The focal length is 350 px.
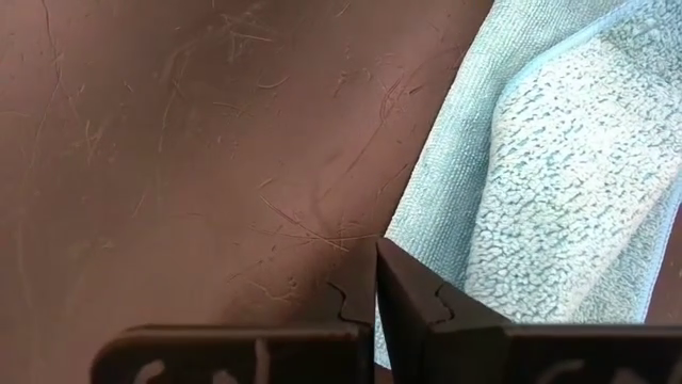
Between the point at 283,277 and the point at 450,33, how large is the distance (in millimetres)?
138

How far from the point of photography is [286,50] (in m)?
0.162

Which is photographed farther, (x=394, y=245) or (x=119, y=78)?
(x=119, y=78)

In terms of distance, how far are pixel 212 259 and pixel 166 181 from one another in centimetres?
4.0

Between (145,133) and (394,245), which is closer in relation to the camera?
(394,245)

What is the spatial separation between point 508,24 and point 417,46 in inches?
1.66

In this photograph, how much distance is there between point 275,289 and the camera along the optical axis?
0.140m

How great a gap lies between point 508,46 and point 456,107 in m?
0.037

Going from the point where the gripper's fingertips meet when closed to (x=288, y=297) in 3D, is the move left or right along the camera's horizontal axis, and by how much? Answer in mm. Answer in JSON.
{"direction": "left", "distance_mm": 33}

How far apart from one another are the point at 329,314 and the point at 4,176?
0.167 m

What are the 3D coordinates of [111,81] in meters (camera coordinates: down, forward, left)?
(-0.052, 0.156, 0.106)

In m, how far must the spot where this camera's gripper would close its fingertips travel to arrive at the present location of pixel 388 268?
0.026

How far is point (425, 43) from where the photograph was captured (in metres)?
0.165

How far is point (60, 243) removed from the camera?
140 millimetres

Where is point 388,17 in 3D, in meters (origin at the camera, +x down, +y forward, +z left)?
(-0.086, 0.167, -0.022)

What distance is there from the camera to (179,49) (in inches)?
6.31

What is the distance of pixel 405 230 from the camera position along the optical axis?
144 mm

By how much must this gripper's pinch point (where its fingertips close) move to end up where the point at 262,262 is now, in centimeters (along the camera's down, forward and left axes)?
(0.9, 3.3, 4.4)

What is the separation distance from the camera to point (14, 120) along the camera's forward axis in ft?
0.493

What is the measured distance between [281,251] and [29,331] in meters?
0.102

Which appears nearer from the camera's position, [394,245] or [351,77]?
[394,245]

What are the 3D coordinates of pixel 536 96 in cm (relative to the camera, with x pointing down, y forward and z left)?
(-4.1, 14.2, -8.0)

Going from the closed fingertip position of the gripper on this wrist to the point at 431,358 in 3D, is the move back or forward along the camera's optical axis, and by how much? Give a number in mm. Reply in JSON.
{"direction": "back", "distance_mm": 52}

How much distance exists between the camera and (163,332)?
0.114 feet

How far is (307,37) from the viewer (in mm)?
163
